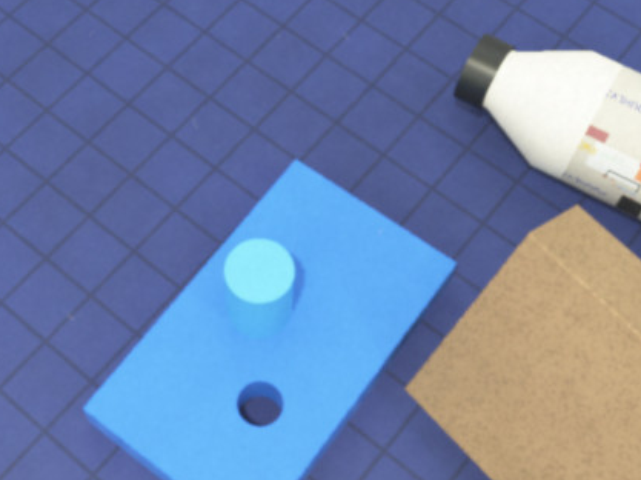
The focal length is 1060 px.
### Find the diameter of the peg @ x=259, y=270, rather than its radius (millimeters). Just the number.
25

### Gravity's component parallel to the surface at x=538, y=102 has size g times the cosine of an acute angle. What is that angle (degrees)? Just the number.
44

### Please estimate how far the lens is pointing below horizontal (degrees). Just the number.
64

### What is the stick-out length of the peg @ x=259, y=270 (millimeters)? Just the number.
35

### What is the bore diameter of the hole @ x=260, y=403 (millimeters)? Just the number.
17

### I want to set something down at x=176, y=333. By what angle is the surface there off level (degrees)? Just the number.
0

